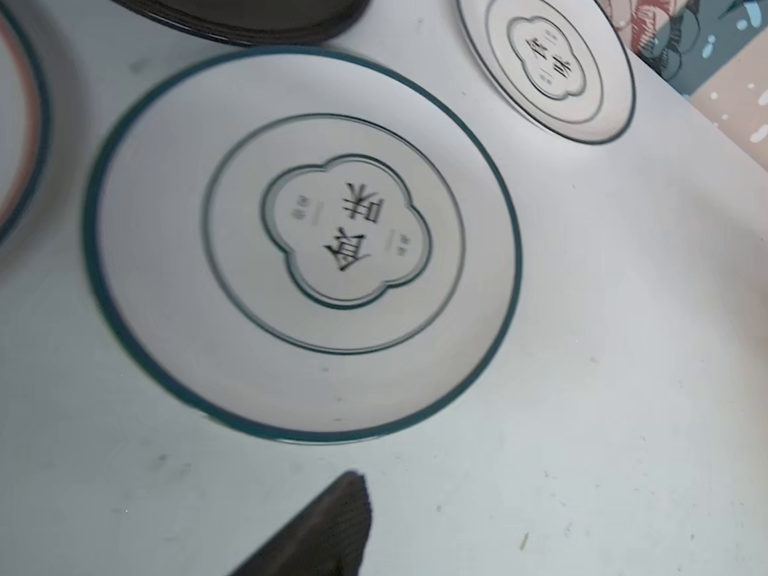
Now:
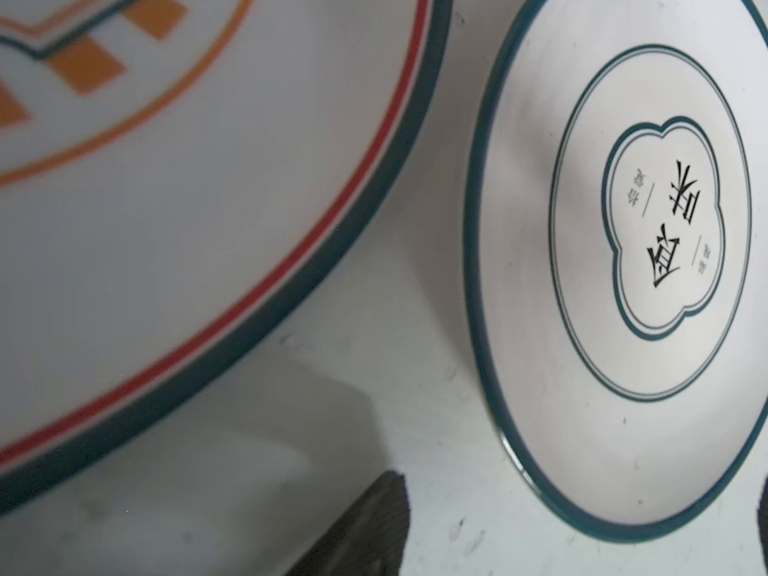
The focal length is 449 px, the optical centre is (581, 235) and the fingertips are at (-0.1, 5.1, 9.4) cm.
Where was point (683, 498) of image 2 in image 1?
[401, 411]
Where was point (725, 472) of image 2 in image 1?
[453, 389]
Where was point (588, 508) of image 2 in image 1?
[281, 424]
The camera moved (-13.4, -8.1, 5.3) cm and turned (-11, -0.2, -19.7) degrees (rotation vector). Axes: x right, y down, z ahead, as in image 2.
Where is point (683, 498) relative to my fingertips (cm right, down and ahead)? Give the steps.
Same point in image 1: (401, 411)
Lens distortion: small
With the camera's turn undone = (401, 411) rotated by (11, 0.2, 19.7) degrees = (378, 253)
Shift in x = 378 - 683 = -305 px
Pixels from centre = 378 - 581 = -203 px
Depth = (focal length * move right - pixels from centre * move ahead) / shift = (449 * (-13.4) - (-203) * 5.3) / (-305) = (-6016.6 - (-1075.9)) / (-305) = -4940.7 / (-305) = 16.2 cm
Right of the camera: about 3.7 cm
Down from the camera: about 8.9 cm
Offset = (right, down, depth) - fingertips = (3.7, 8.9, 16.2) - (-0.1, 5.1, 9.4) = (3.8, 3.8, 6.8) cm
If I closed now, would that point be between the fingertips? no
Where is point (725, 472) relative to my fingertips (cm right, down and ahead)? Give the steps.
Same point in image 1: (453, 389)
Lens distortion: small
With the camera's turn undone = (453, 389) rotated by (11, 0.2, 19.7) degrees = (431, 250)
Shift in x = 431 - 725 = -294 px
Pixels from centre = 431 - 581 = -150 px
Depth = (focal length * move right - pixels from centre * move ahead) / shift = (449 * (-13.4) - (-150) * 5.3) / (-294) = (-6016.6 - (-795)) / (-294) = -5221.6 / (-294) = 17.8 cm
Right of the camera: about 5.7 cm
Down from the camera: about 8.8 cm
Offset = (right, down, depth) - fingertips = (5.7, 8.8, 17.8) - (-0.1, 5.1, 9.4) = (5.8, 3.7, 8.4) cm
If I closed now, would that point be between the fingertips? no
